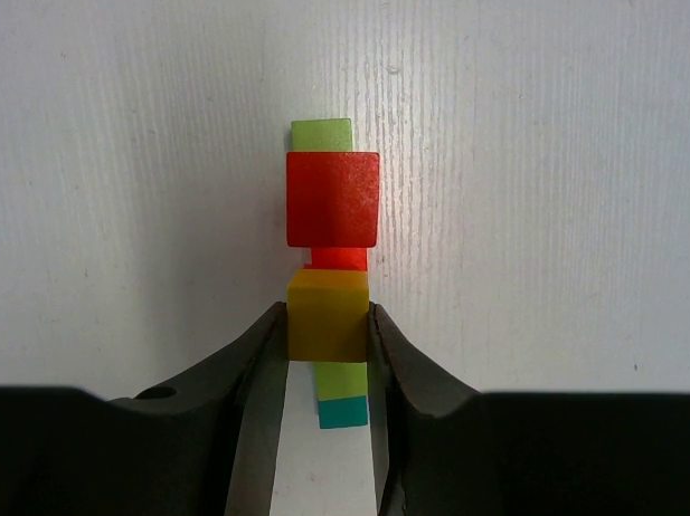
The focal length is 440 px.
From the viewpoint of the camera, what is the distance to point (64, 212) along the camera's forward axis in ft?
0.672

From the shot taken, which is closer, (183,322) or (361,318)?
(361,318)

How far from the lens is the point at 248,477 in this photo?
7.8 cm

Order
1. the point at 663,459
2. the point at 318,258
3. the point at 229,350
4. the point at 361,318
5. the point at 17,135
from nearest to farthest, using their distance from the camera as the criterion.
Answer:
the point at 663,459
the point at 229,350
the point at 361,318
the point at 318,258
the point at 17,135

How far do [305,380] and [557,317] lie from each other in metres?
0.139

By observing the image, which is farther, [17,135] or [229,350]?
[17,135]

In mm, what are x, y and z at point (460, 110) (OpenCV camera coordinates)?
(55, -70, 209)

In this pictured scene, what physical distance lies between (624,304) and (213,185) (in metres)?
0.224

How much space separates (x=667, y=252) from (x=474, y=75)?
14.1 cm

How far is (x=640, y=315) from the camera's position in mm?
236

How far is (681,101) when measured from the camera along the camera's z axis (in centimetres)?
21.5

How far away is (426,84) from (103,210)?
0.163m

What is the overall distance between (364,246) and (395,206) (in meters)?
0.102

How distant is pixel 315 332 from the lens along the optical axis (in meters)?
0.135

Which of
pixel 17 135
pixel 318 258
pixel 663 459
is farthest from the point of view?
pixel 17 135

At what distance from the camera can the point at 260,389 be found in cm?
8.8

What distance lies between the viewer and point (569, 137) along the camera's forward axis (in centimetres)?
21.5

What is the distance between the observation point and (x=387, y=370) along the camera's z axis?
0.295 feet

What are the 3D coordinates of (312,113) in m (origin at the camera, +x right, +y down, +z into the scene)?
(-0.015, -0.067, 0.204)

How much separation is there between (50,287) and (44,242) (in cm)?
2.2

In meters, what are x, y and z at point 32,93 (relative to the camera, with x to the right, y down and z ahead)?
(-0.138, -0.073, 0.194)

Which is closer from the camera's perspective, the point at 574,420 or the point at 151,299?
the point at 574,420

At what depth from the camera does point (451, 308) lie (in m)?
0.228
